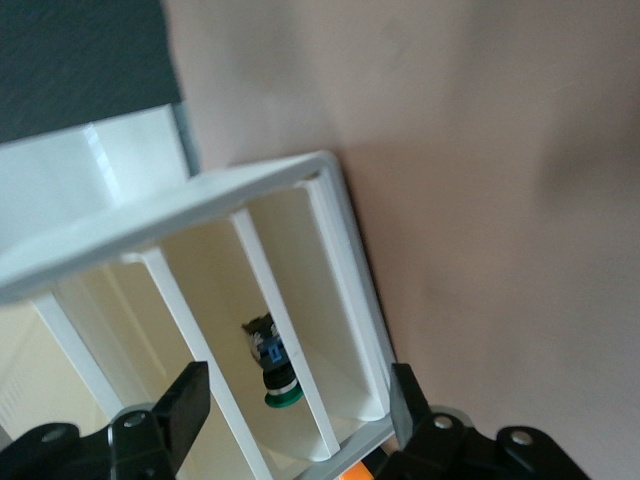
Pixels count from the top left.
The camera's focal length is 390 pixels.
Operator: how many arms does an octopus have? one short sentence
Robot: An octopus has eight arms.
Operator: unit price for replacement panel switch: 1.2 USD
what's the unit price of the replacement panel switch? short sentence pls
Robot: The replacement panel switch costs 1.2 USD per unit.
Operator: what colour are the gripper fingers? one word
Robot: Black
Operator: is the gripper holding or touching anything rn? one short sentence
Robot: The gripper doesn't appear to be holding anything.
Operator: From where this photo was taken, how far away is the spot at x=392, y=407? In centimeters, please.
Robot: approximately 14.9 centimetres
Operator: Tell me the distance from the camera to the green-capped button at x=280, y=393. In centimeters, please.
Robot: approximately 34.6 centimetres
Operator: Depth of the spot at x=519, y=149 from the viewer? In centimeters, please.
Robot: approximately 18.4 centimetres
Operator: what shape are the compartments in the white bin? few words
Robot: Long and rectangular
